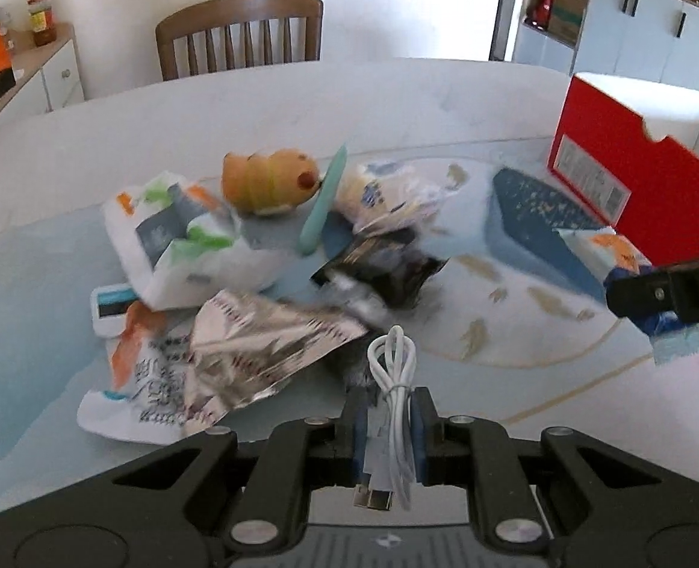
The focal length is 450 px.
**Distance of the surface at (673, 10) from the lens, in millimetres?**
1502

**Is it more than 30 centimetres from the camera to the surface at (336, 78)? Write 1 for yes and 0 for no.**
1

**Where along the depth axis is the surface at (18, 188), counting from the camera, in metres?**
0.396

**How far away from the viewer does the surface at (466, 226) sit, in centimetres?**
35.1

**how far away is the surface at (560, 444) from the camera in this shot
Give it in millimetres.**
82

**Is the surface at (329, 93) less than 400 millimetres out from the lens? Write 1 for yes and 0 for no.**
0

